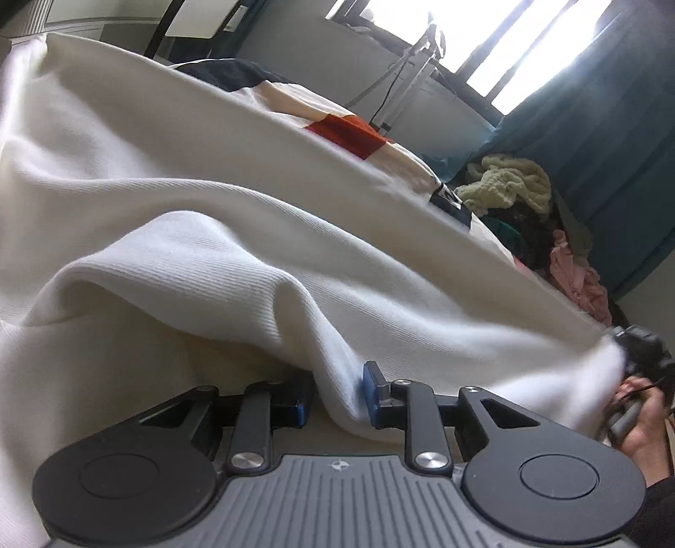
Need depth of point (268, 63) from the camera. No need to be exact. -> 1.28 m
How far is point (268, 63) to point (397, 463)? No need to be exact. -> 1.79 m
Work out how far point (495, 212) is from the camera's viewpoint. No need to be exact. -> 1.09 m
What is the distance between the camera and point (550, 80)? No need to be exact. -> 0.95 m
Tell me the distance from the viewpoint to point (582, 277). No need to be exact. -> 1.08 m
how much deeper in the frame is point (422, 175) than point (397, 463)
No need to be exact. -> 0.41 m
